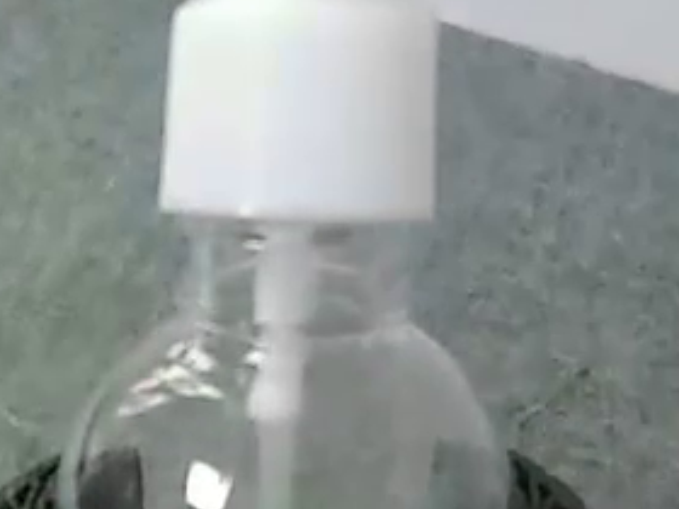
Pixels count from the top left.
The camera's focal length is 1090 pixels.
[INFO] the spot at (534, 76) z-depth (cm): 45.8
[INFO] farther from viewpoint the spot at (333, 461) vs the spot at (20, 267): spot at (20, 267)
[INFO] the spot at (529, 265) to the spot at (612, 420) dist (cm): 6.8
[INFO] farther from lens, the spot at (280, 498) or the spot at (670, 304): spot at (670, 304)
[INFO] the spot at (529, 265) z distance from camera (cm): 38.4
[INFO] measured distance the spot at (670, 304) to the spot at (280, 498) (cm): 29.7
[INFO] camera-to-spot at (612, 420) distance (cm): 33.7
